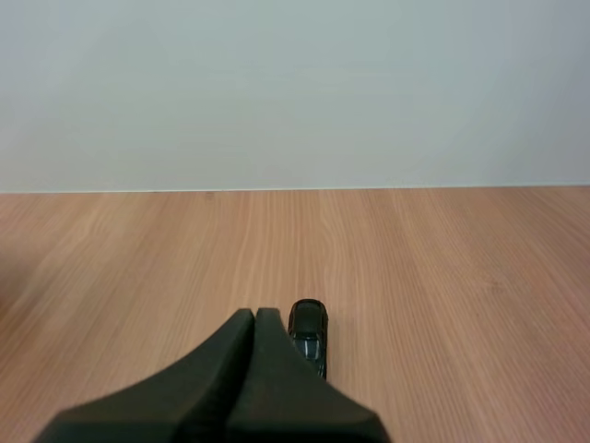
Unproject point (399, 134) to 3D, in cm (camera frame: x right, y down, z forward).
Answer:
(11.1, -9.9, 38.8)

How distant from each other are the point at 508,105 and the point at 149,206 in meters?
0.403

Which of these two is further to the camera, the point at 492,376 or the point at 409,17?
the point at 409,17

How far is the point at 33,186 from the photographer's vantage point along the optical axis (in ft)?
1.421

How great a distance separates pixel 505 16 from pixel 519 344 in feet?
0.933

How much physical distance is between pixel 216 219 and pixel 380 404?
0.245 m

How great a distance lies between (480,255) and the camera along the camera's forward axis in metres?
0.327

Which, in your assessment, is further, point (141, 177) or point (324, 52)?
point (141, 177)

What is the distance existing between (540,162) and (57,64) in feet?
1.730

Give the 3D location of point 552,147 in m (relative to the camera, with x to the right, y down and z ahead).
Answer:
(0.285, -0.087, 0.395)

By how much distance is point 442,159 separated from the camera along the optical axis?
40.5 cm

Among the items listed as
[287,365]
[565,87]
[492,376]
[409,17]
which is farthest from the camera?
[565,87]

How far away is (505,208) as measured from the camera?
38.8 centimetres

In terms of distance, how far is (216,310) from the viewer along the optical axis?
28.2 cm

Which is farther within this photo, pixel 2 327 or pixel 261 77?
pixel 261 77

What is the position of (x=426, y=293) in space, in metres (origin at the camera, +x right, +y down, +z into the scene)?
(0.106, 0.056, 0.292)

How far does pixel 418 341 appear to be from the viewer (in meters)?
0.255

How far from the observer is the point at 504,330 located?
261mm

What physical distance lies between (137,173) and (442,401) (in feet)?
1.256

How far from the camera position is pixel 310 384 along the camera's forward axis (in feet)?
0.220

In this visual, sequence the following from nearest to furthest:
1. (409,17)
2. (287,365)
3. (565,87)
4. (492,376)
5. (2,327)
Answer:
(287,365) < (492,376) < (2,327) < (409,17) < (565,87)

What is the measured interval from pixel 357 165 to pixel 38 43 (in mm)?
342

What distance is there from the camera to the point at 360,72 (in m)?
0.351
